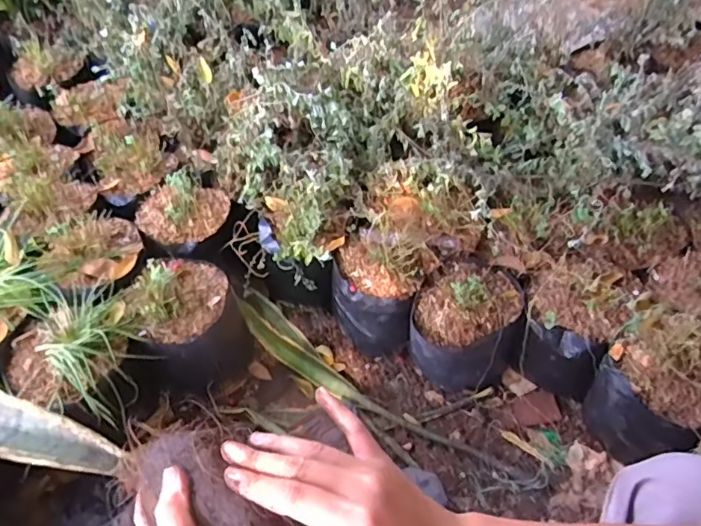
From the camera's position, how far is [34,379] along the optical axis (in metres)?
0.667

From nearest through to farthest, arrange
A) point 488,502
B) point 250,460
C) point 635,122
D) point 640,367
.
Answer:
1. point 250,460
2. point 640,367
3. point 488,502
4. point 635,122

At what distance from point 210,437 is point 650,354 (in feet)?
1.734

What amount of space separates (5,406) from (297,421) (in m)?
0.494

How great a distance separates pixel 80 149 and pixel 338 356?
2.087ft

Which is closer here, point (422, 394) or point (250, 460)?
point (250, 460)

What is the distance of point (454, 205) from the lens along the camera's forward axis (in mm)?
808

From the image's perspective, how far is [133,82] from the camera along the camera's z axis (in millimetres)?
987

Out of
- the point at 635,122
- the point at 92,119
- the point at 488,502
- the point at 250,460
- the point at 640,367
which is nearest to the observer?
the point at 250,460

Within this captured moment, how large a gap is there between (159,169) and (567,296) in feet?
2.330

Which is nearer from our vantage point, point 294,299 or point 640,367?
point 640,367

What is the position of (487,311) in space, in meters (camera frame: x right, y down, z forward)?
(0.192, 0.068, 0.731)

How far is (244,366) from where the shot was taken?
858mm

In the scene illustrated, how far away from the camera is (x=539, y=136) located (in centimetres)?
84.5

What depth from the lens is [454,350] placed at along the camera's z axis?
72.3cm

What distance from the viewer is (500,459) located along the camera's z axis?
2.488ft

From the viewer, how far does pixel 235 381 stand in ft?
2.790

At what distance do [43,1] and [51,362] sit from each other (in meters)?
0.838

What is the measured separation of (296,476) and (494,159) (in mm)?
644

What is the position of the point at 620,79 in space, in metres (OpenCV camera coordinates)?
(0.471, -0.320, 0.892)

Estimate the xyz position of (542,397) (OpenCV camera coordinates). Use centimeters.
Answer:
(28.8, 20.2, 79.1)

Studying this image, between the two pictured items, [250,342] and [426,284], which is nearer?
[426,284]

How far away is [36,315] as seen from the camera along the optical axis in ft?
2.389
